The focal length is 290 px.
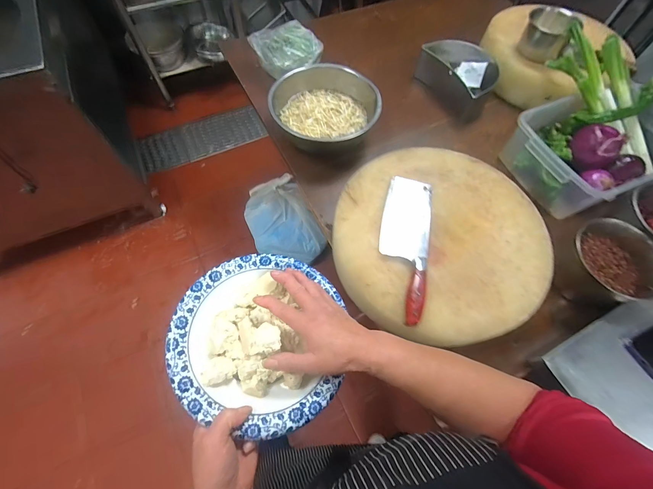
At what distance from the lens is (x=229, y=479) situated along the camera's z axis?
0.28 meters

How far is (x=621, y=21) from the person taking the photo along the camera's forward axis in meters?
1.29

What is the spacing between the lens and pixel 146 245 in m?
1.38

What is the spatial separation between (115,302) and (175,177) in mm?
670

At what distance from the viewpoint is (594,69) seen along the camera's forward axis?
70.0 cm

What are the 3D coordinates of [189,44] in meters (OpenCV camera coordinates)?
(-0.764, -1.113, 1.643)

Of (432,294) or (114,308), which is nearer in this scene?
(432,294)

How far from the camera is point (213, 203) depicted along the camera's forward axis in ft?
4.82

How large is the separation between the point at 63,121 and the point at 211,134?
0.71 m

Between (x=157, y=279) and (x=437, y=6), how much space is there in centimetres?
164.5

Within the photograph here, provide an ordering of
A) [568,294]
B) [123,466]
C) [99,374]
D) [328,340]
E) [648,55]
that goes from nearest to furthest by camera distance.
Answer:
[328,340]
[568,294]
[123,466]
[99,374]
[648,55]

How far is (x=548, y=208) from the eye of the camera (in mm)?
707

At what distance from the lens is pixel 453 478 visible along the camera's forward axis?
8.58 inches

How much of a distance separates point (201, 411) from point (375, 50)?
1257 mm

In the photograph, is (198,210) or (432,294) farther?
(198,210)

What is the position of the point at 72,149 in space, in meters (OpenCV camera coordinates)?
(-0.999, -0.374, 1.160)

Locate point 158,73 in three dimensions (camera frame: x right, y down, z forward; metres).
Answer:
(-0.925, -0.943, 1.627)

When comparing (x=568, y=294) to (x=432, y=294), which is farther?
(x=568, y=294)

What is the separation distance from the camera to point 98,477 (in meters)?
1.00

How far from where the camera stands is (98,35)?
1.57 m

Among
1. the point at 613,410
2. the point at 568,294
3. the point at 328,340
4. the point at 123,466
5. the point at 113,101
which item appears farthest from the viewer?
the point at 113,101

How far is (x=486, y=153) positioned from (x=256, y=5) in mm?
1809

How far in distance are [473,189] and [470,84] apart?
448mm
